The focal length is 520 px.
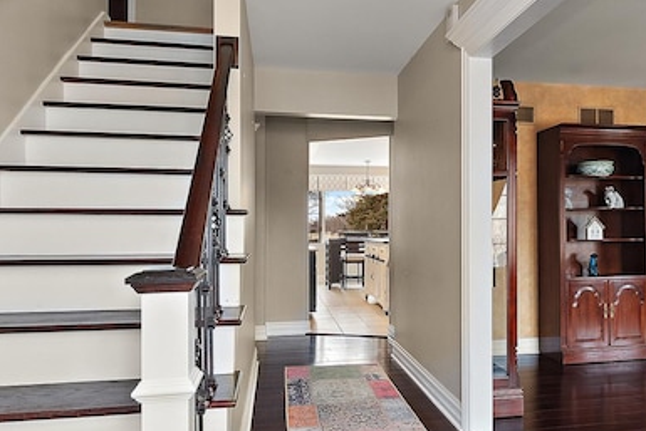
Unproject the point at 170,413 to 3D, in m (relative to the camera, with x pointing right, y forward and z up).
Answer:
(-0.35, 1.21, -0.46)

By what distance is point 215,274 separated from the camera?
1796 mm

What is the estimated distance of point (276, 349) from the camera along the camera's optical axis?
16.4 feet

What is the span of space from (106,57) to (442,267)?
8.73 feet

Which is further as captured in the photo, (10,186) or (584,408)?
(584,408)

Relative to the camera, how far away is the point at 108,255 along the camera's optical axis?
87.5 inches

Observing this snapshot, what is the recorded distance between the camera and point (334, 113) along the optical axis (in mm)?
4603

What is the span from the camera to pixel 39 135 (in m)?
2.71

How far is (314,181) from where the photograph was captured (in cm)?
1278

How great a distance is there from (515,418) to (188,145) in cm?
252

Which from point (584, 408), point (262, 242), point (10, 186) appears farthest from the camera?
point (262, 242)

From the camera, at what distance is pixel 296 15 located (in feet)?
11.4

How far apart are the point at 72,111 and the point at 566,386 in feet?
12.2

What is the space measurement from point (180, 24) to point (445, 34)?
3518 mm

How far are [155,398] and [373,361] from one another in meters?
3.47

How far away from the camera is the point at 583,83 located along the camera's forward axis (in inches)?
190

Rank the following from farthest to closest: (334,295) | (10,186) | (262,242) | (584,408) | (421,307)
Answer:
(334,295)
(262,242)
(421,307)
(584,408)
(10,186)

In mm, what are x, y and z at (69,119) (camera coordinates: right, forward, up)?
(-1359, 2995, 511)

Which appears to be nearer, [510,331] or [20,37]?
[20,37]

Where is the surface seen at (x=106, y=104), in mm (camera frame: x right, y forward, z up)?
(-1204, 3096, 617)

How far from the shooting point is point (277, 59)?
436 cm

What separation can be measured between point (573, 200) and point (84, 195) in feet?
14.0

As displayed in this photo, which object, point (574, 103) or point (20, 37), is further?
point (574, 103)
